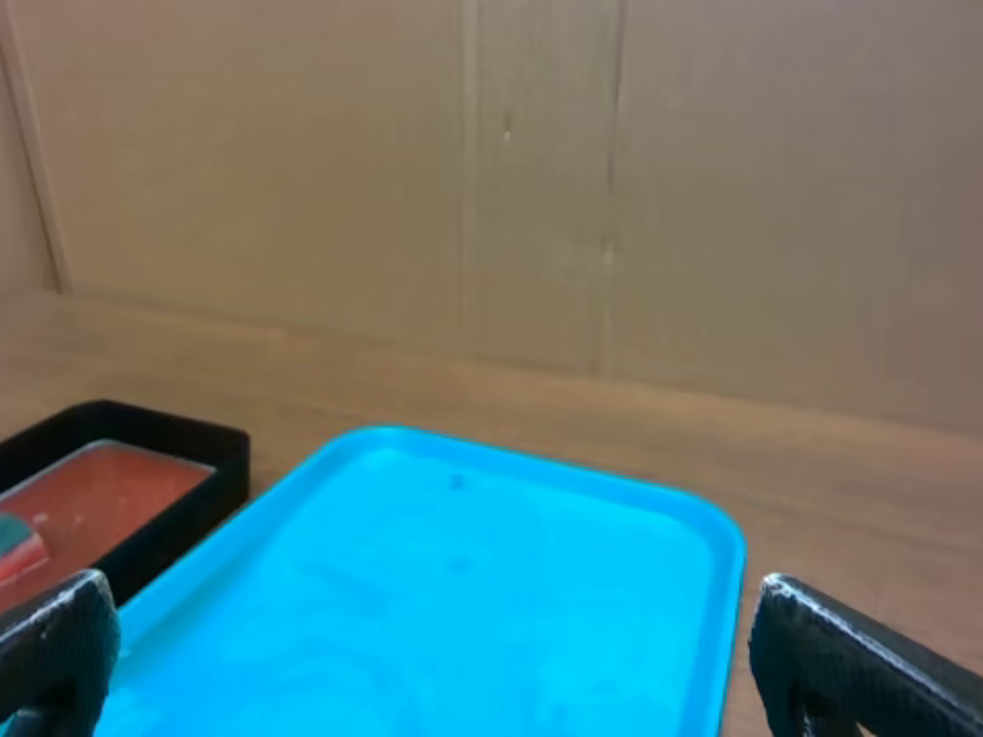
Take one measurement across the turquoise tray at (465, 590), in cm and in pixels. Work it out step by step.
Actual size ≈ 33.2 cm
Opposite edges: (152, 582), (740, 582)
Apparent size = 740 - 152 = 588 px
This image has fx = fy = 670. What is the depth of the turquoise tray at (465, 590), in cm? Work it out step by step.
Distance from the camera = focal length × actual size / apparent size = 670 × 33.2 / 588 = 37.8 cm
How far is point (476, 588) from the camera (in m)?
0.39
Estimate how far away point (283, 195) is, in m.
0.76
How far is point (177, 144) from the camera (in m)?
0.81
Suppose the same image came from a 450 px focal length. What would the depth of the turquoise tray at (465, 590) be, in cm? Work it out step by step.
Distance from the camera = focal length × actual size / apparent size = 450 × 33.2 / 588 = 25.4 cm
